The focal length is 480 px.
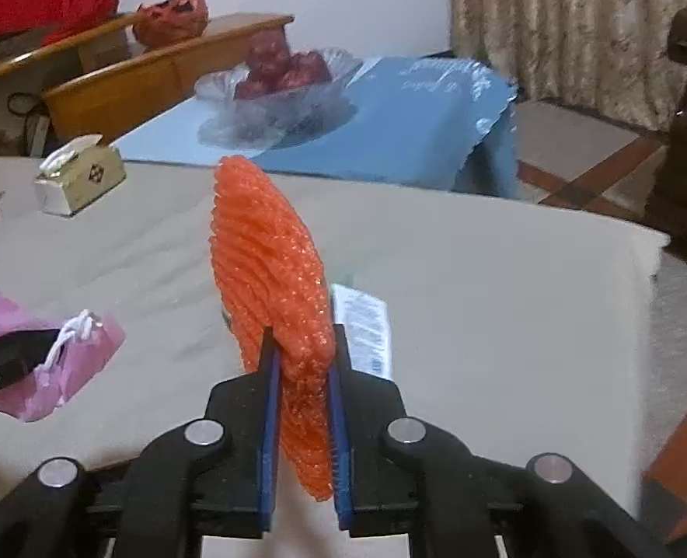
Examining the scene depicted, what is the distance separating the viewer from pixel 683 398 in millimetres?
771

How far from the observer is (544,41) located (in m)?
1.926

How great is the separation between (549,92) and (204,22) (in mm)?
1646

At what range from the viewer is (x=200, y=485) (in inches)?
2.97

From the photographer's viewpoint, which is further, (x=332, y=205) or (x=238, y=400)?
(x=332, y=205)

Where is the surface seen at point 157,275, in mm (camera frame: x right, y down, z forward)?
(-184, -1, 451)

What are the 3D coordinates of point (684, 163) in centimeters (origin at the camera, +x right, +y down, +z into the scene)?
(86.9, -25.4, 95.6)

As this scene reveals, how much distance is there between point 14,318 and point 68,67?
1428 millimetres

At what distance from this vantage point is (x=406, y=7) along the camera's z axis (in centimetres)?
209.5

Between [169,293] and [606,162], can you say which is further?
[606,162]

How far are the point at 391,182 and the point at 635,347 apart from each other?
0.340 meters

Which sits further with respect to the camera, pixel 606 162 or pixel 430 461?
pixel 606 162

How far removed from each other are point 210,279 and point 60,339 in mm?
283

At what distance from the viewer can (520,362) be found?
32.1 centimetres

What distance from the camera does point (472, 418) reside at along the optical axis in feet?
0.956

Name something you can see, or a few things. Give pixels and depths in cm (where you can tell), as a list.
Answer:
- white printed wrapper [364,329]: 33.9 cm
- orange foam net [273,279]

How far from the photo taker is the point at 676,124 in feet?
3.080

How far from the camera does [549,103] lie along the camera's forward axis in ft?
6.771
